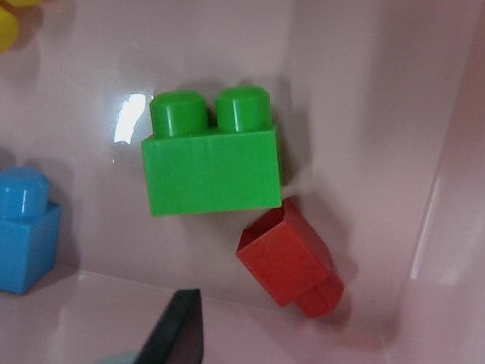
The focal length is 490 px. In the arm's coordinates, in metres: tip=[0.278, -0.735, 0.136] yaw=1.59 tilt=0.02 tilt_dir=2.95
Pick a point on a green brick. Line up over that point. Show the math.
Green brick: at (202, 169)
Going straight down, the gripper lands at: (333, 208)
Gap right in the picture ≈ -0.062 m
Gap up in the picture ≈ 0.030 m
Picture right, in the arm's axes = (cos(yaw), sin(yaw)) = (cos(1.59), sin(1.59)) = (-0.019, 1.000)
Picture up, in the arm's axes = (-sin(yaw), cos(yaw)) = (-1.000, -0.019)
Move = gap right × picture right + gap up × picture up = -0.062 × (-0.019, 1.000) + 0.030 × (-1.000, -0.019) = (-0.029, -0.063) m
Target = tip + move = (0.278, -0.735) + (-0.029, -0.063) = (0.249, -0.798) m
Length of the move = √((-0.029)² + (-0.063)²) = 0.069 m
Lined up already (within 0.02 m)? 0.069 ≥ 0.02, so no
